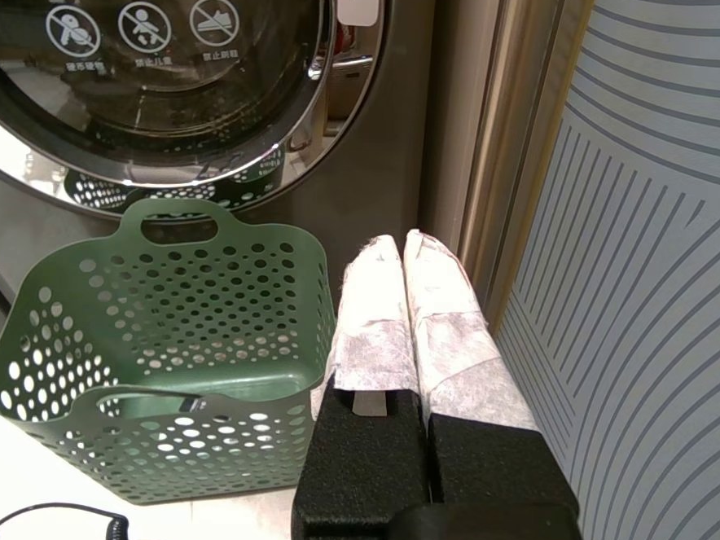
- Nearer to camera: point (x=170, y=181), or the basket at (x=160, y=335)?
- point (x=170, y=181)
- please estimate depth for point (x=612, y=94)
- about 28.9 cm
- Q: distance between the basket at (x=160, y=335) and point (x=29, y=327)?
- about 21.2 cm
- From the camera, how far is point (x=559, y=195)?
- about 36.2 cm
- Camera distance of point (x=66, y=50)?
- about 56.0 cm
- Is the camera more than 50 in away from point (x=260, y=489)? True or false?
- false
